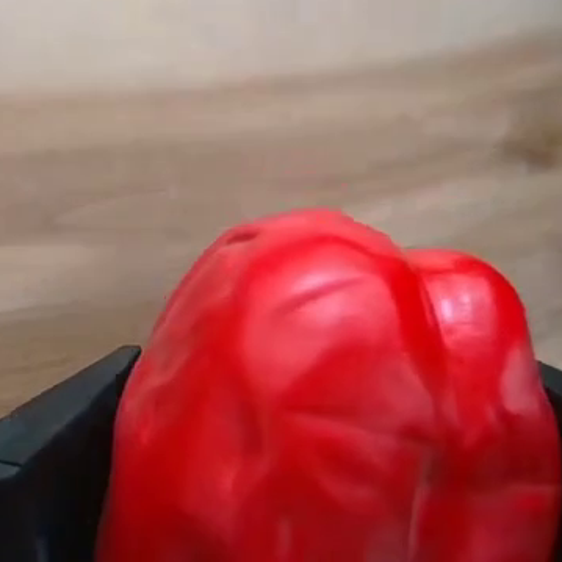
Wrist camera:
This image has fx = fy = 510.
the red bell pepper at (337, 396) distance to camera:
2.5 in
